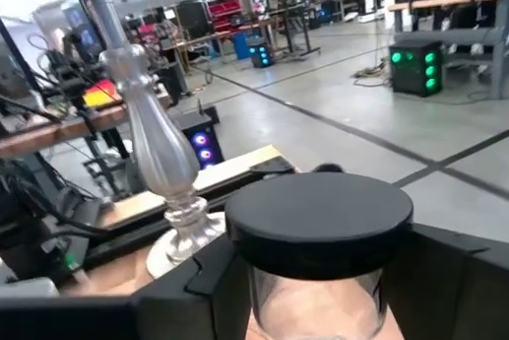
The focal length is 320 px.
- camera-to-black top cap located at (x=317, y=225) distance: 7.5 cm.
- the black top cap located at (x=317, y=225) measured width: 4.5 cm.
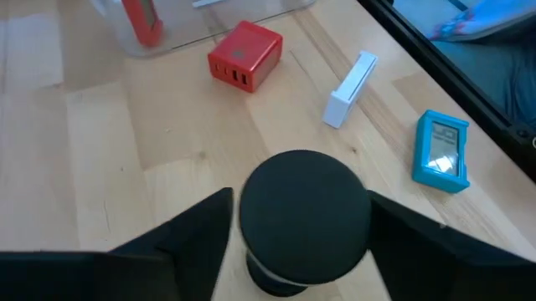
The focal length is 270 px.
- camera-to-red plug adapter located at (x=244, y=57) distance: 22.9 cm.
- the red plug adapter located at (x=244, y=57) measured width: 5.2 cm.
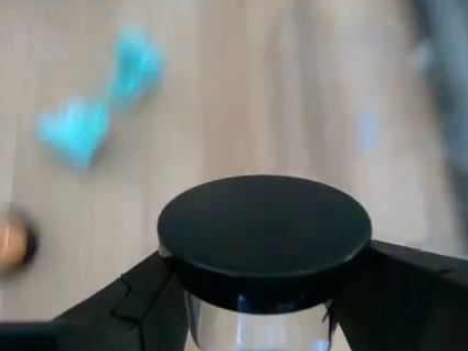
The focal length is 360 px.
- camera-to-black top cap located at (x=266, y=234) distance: 7.9 cm.
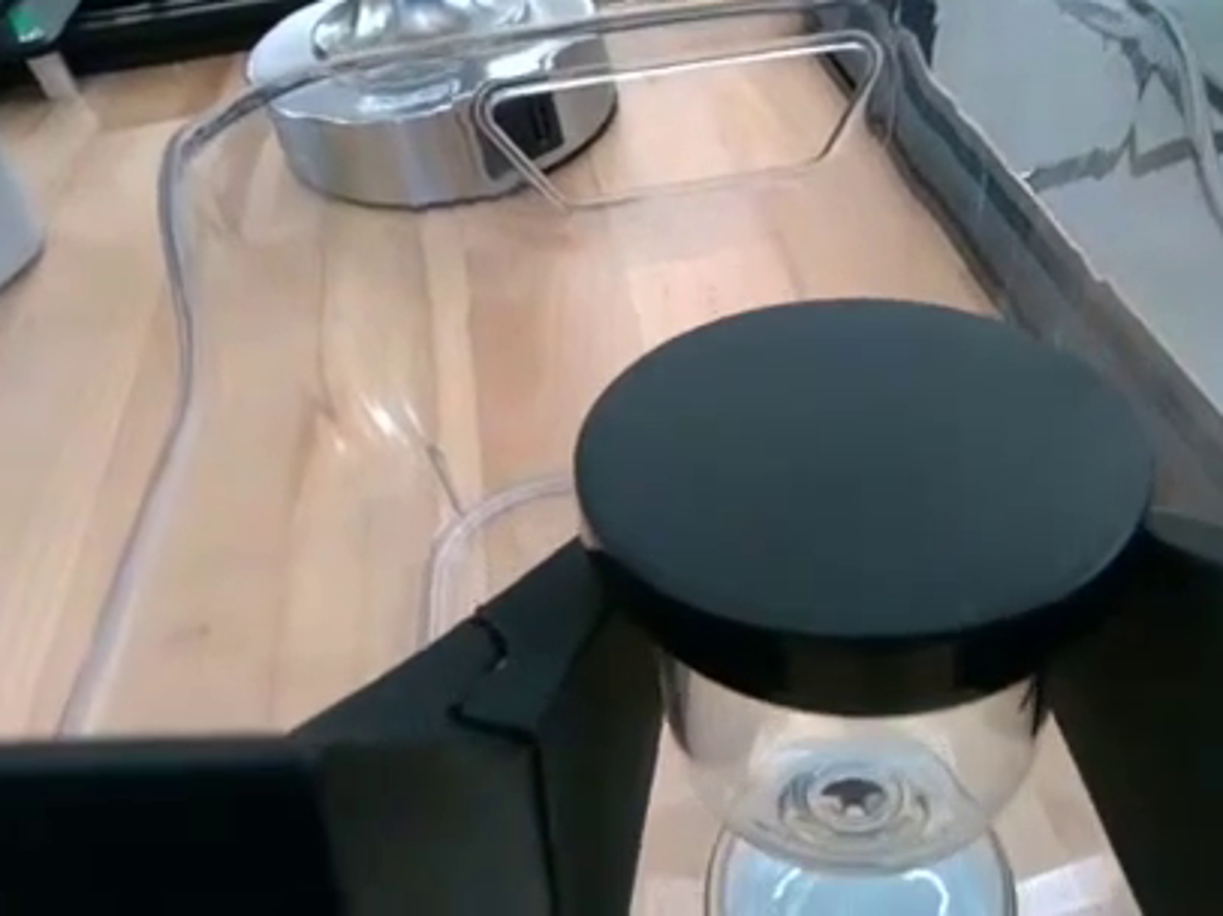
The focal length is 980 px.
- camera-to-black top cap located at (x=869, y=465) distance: 8.4 cm.
